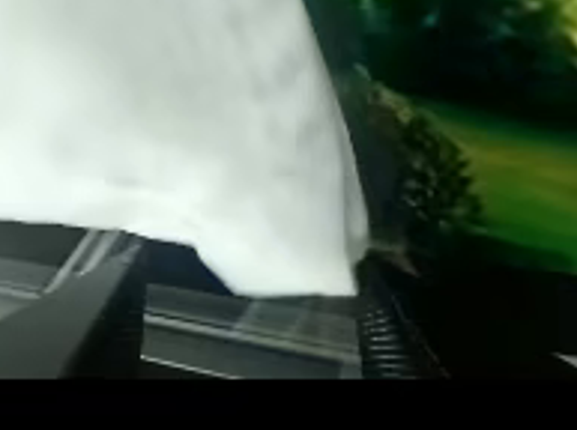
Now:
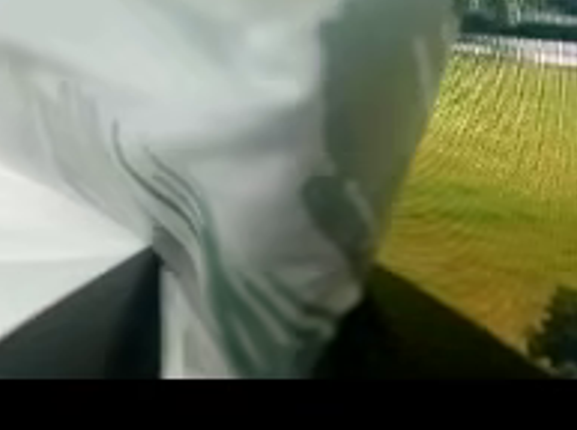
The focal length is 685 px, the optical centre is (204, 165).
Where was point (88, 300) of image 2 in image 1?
on the gripper
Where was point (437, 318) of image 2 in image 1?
on the gripper
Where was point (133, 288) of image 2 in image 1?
on the gripper
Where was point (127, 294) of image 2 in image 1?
on the gripper
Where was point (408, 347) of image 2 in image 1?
on the gripper
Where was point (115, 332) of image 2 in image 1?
on the gripper
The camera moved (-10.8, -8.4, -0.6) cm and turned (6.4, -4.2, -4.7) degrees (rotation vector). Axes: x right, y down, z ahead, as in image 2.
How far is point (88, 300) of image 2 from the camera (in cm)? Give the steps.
Match in image 1: it moves with the camera, so can't triangulate
Estimated depth ~ 13.0 cm
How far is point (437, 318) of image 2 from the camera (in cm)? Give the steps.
Match in image 1: it moves with the camera, so can't triangulate
Estimated depth ~ 12.2 cm
